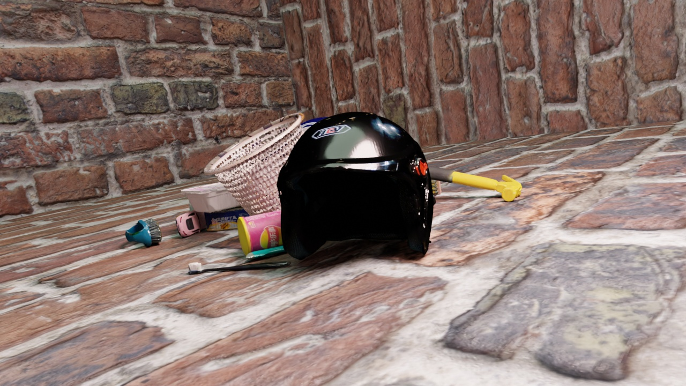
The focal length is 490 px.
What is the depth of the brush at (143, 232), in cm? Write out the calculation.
Edge pixels: (125, 234), (161, 234)
Physical size across the line of sight ≈ 8.4 cm
Size in the image = 161 − 125 = 36 px
Distance from the camera = focal length × physical size ÷ size in the image = 490 × 8.4 ÷ 36 = 114.3 cm
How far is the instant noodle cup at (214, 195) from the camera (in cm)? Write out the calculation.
Edge pixels: (181, 190), (240, 206)
Physical size across the line of sight ≈ 14.9 cm
Size in the image = √((240 − 181)² + (206 − 190)²) = 61 px
Distance from the camera = focal length × physical size ÷ size in the image = 490 × 14.9 ÷ 61 = 119.7 cm
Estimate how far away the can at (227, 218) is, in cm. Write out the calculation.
Edge pixels: (200, 223), (249, 214)
Physical size across the line of sight ≈ 12.0 cm
Size in the image = √((249 − 200)² + (223 − 214)²) = 50 px
Distance from the camera = focal length × physical size ÷ size in the image = 490 × 12.0 ÷ 50 = 117.6 cm
